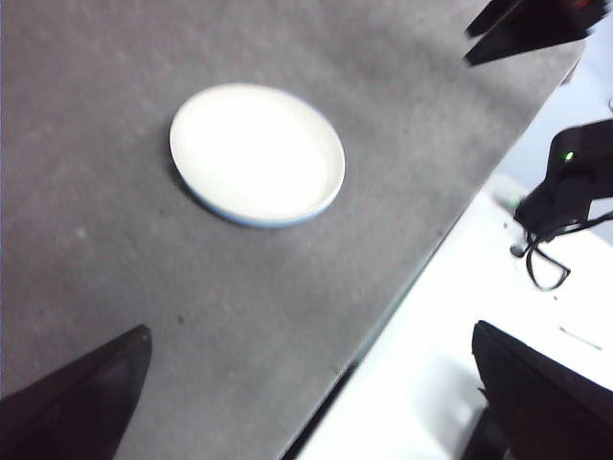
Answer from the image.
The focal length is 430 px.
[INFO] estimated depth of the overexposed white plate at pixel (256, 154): 527 mm
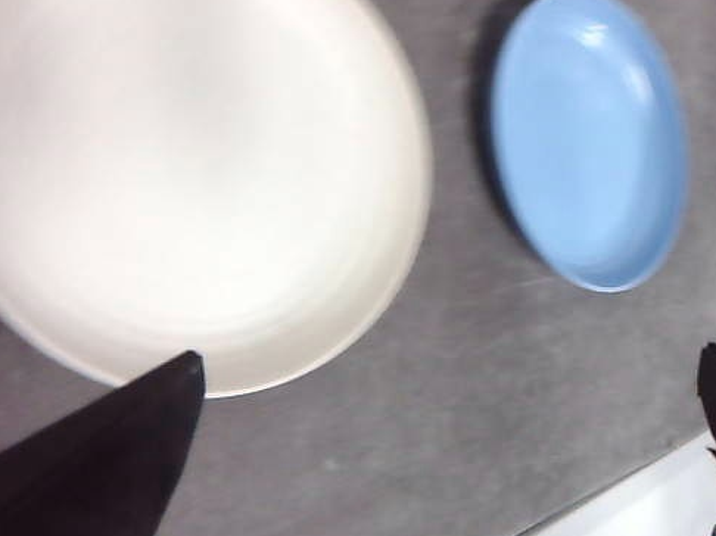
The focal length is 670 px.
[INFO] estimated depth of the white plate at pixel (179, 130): 285 mm
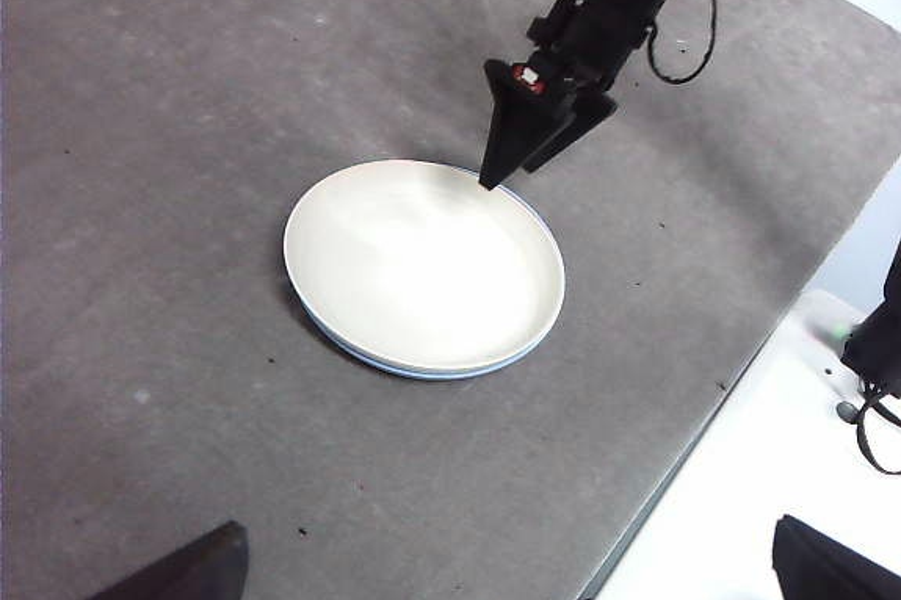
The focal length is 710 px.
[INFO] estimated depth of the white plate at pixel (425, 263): 536 mm
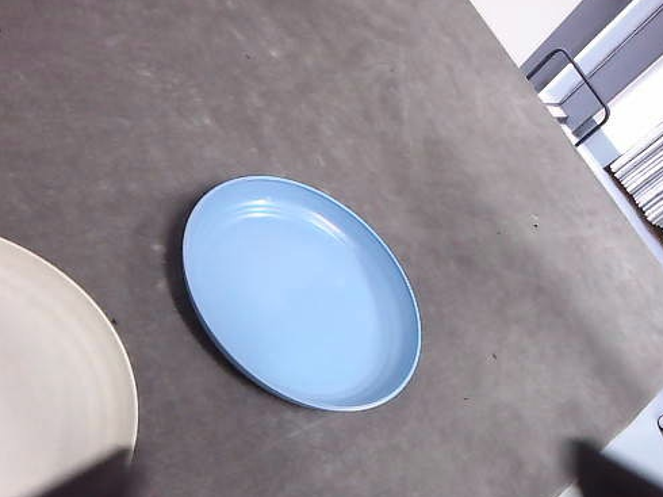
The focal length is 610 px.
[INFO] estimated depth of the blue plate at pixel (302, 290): 465 mm
